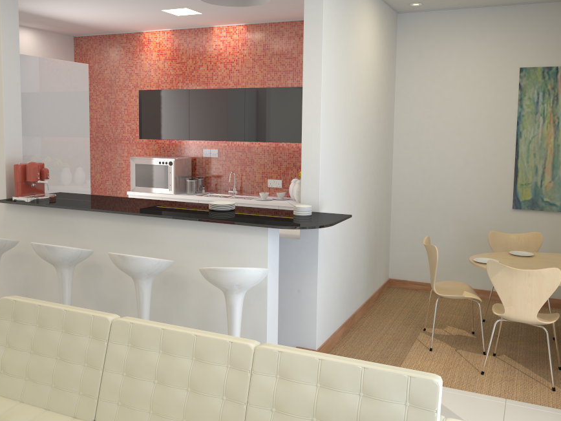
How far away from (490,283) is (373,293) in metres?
1.34

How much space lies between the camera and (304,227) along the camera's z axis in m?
3.83

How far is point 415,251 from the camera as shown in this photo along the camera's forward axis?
6.73 m

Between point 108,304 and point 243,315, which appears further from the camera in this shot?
point 108,304

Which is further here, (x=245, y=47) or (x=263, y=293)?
(x=245, y=47)

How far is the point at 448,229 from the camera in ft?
21.5

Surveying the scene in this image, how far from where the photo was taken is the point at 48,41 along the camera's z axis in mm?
7966

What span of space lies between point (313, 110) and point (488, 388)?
2.42m

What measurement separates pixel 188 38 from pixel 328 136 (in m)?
3.85

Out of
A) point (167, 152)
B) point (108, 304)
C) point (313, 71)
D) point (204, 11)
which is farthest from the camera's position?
point (167, 152)

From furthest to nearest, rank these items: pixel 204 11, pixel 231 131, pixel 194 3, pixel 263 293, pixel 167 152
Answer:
pixel 167 152, pixel 231 131, pixel 204 11, pixel 194 3, pixel 263 293

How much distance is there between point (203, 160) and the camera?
7745 millimetres

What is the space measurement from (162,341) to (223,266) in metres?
1.50

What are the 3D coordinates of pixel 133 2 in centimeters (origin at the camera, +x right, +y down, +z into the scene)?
(-159, -225, 605)

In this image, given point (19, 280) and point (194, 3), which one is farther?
point (194, 3)

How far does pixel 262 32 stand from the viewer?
7161 millimetres

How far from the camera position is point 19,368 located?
299cm

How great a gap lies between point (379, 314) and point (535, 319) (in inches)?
72.5

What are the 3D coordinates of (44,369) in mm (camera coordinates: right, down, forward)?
(-1198, 807, 2929)

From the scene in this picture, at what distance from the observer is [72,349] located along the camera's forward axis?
2.88 m

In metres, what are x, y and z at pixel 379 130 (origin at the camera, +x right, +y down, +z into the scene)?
(1.05, -0.84, 6.05)

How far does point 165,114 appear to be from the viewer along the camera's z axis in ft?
24.6

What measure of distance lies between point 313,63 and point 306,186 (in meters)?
0.95
